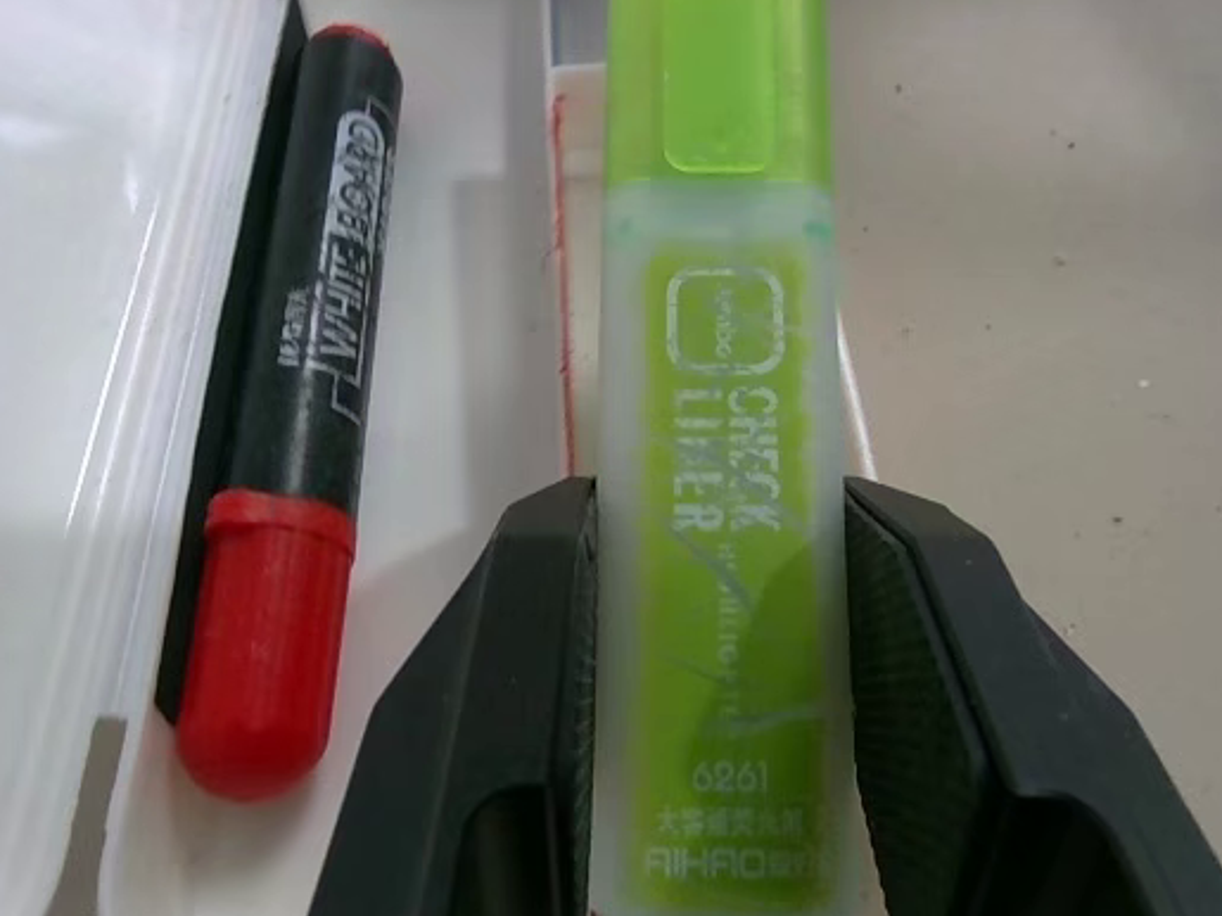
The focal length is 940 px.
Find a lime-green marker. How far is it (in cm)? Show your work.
Pixel: (722, 544)
Edge pixels: (597, 467), (846, 452)
Span in the image = √((846 - 597)² + (467 - 452)²) = 249 px
Real span ≈ 2.3 cm
Distance from the camera = focal length × real span / span in the image = 940 × 2.3 / 249 = 8.7 cm
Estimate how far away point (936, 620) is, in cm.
7.0
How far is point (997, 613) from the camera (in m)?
0.070
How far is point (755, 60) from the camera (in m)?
0.096
